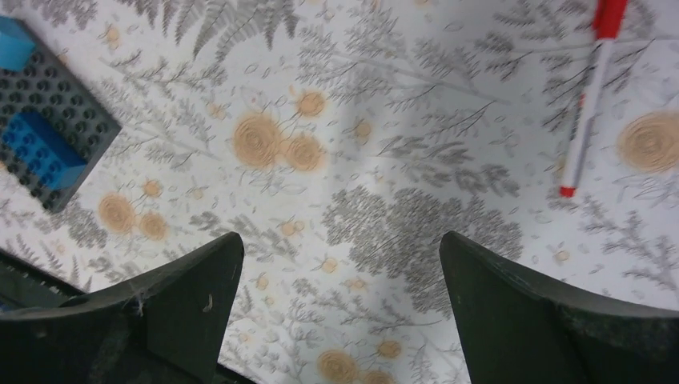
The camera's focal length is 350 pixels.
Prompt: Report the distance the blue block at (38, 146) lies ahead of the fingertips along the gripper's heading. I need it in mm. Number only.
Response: 144

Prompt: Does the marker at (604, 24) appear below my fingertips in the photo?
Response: no

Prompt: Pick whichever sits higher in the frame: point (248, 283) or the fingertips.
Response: the fingertips

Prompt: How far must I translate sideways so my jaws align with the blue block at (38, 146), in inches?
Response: 10.5 to the left

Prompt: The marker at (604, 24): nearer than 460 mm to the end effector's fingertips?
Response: yes

